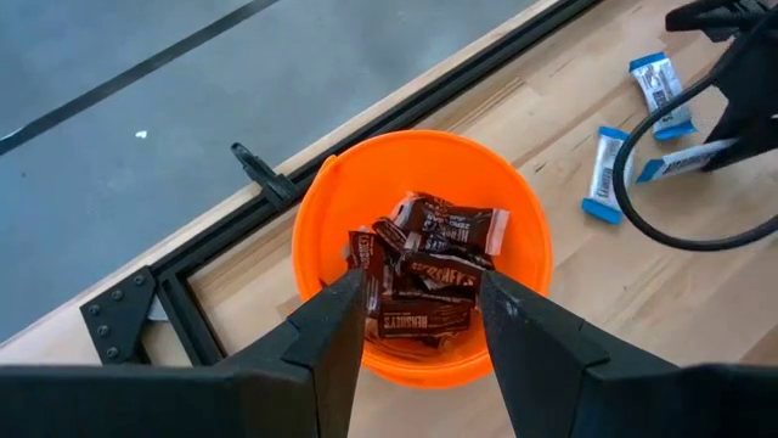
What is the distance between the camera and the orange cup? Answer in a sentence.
The depth at the orange cup is 267 mm.
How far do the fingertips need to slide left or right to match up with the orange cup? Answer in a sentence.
The left/right gap between the gripper fingers and the orange cup measures 16 mm right.
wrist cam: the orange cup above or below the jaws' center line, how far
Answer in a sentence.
The gripper's vertical error to the orange cup, expressed in its own frame, is 2 mm up.
